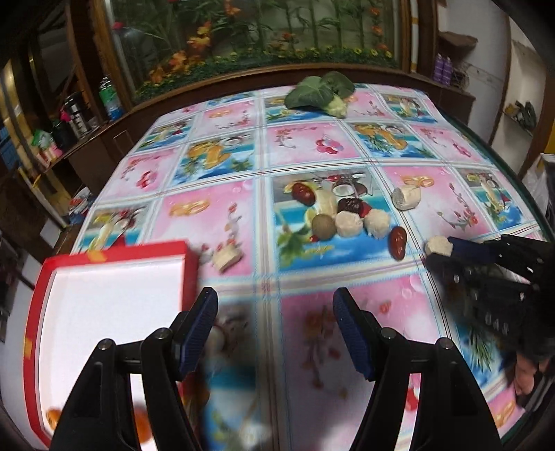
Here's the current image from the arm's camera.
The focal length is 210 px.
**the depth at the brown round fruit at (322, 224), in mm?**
Close to 178 millimetres.

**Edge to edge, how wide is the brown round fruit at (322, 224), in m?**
Just about 0.021 metres.

